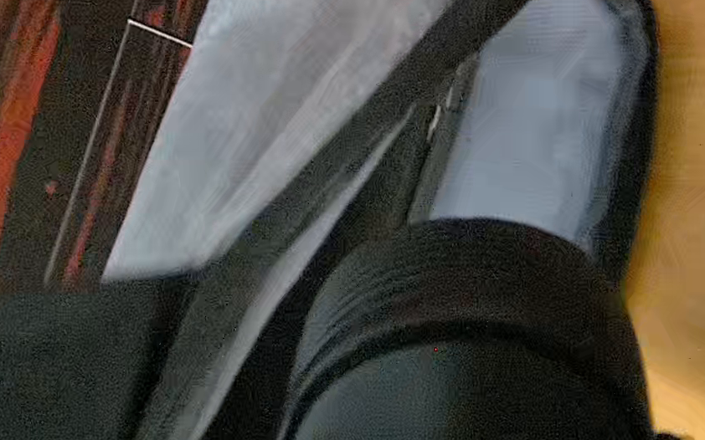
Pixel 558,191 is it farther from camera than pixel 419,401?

yes

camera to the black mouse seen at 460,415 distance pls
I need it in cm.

I'd say 7.3 cm.

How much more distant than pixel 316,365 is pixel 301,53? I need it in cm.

Around 17.8 cm, I think.

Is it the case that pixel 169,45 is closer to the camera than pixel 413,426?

no

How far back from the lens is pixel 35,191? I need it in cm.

48.5 cm from the camera.

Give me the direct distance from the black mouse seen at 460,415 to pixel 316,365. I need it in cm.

The distance is about 2.2 cm.

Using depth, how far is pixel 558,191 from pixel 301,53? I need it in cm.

roughly 14.4 cm

